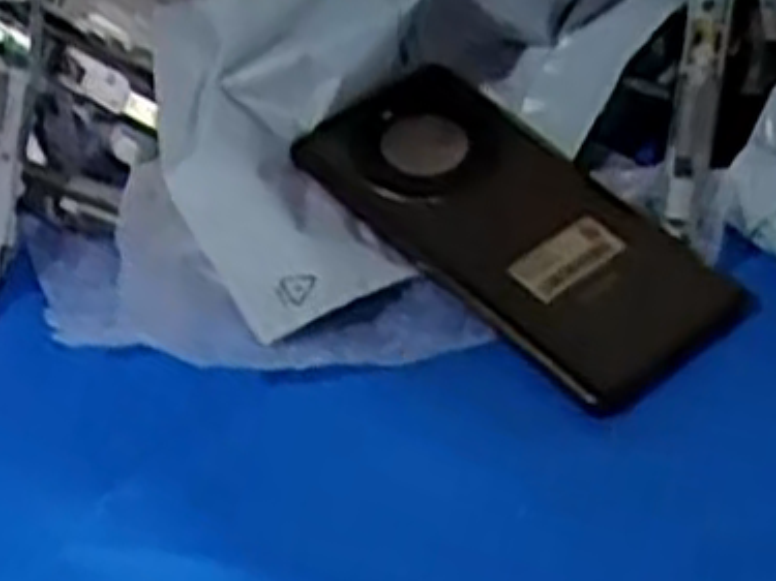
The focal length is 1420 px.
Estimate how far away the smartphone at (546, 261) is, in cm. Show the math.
Opposite edges: (357, 99), (682, 364)
Real size across the line of sight ≈ 15.3 cm
Apparent size = sqrt((682 - 357)^2 + (364 - 99)^2) = 419 px
Depth = focal length * real size / apparent size = 1420 * 15.3 / 419 = 51.9 cm
